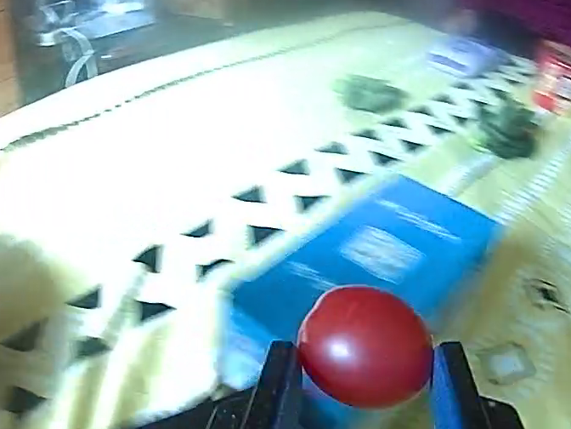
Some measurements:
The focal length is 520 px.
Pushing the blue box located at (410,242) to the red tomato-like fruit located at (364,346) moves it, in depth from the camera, closer
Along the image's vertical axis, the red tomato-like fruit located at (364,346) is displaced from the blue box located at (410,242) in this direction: down.
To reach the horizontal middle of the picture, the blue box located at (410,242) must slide left.
